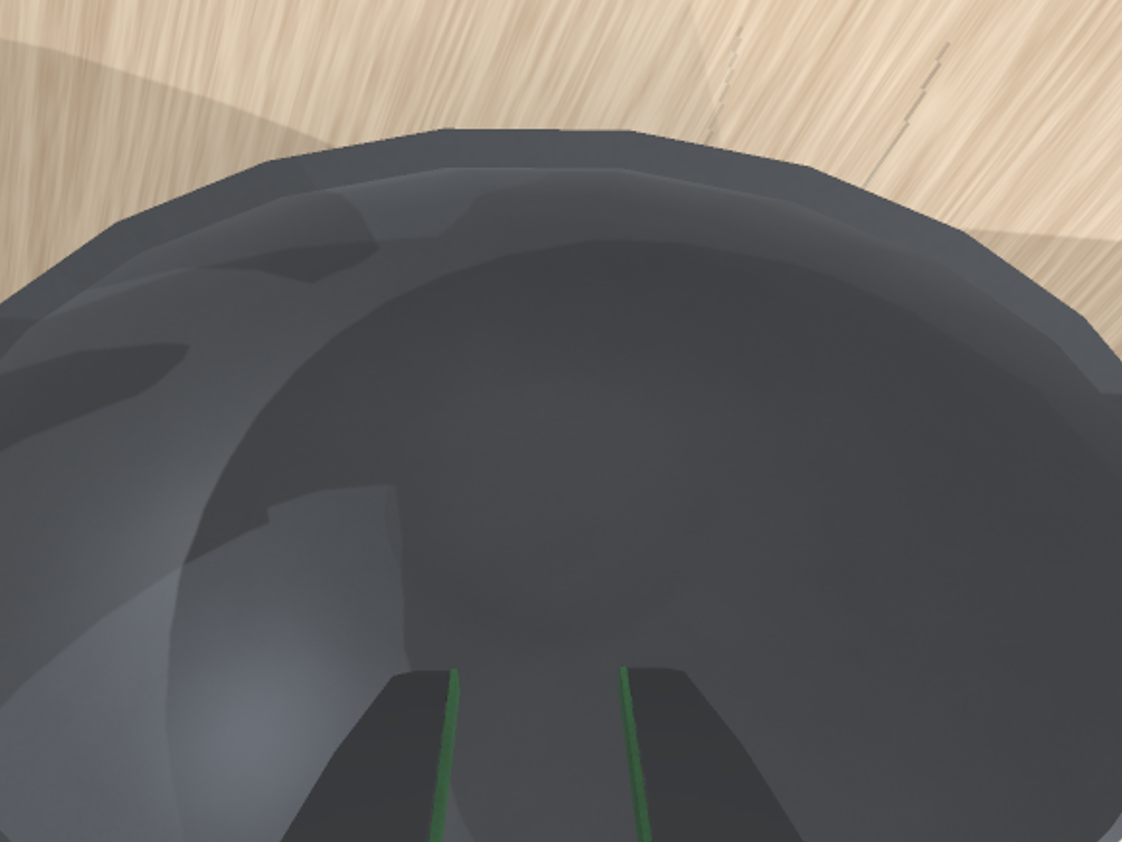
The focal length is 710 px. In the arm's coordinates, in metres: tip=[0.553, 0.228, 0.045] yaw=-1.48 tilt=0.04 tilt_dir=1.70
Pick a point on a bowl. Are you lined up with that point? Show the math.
Bowl: at (546, 521)
Spot straight below the gripper: (545, 499)
Offset right in the image: about 0.000 m
Offset up in the image: about -0.006 m
Image right, in the arm's axes = (cos(yaw), sin(yaw)) = (cos(-1.48), sin(-1.48)) = (0.091, -0.996)
Image up, in the arm's axes = (-sin(yaw), cos(yaw)) = (0.996, 0.091)
Move = offset right * image right + offset up * image up = 0.000 * (0.091, -0.996) + (-0.006) * (0.996, 0.091) = (-0.006, -0.001) m
New position = tip + move = (0.553, 0.228) + (-0.006, -0.001) = (0.547, 0.227) m
Distance to move = sqrt((-0.006)^2 + (-0.001)^2) = 0.006 m
Lined up (within 0.02 m)? 0.006 < 0.02, so yes
